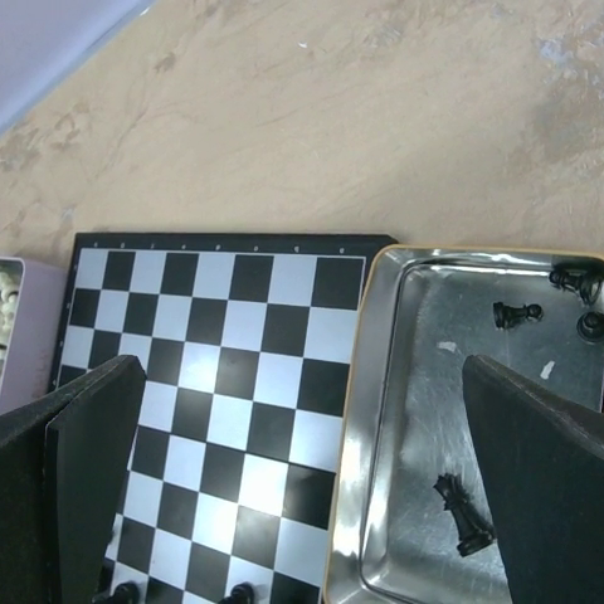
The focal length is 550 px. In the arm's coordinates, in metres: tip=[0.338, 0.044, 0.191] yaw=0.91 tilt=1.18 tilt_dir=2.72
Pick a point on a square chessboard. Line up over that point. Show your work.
Square chessboard: at (228, 307)
Spot straight below the gripper: (466, 399)
Gap right in the image ≈ -0.149 m
Gap up in the image ≈ 0.066 m
Image right, in the arm's axes = (cos(yaw), sin(yaw)) = (cos(0.91), sin(0.91)) = (0.614, 0.790)
Image up, in the arm's axes = (-sin(yaw), cos(yaw)) = (-0.790, 0.614)
Move = gap right * image right + gap up * image up = -0.149 * (0.614, 0.790) + 0.066 * (-0.790, 0.614) = (-0.144, -0.077) m
New position = tip + move = (0.338, 0.044) + (-0.144, -0.077) = (0.194, -0.033) m
Distance to move = sqrt((-0.144)^2 + (-0.077)^2) = 0.163 m
Lined up before the move (within 0.02 m)? 0.163 >= 0.02, so no
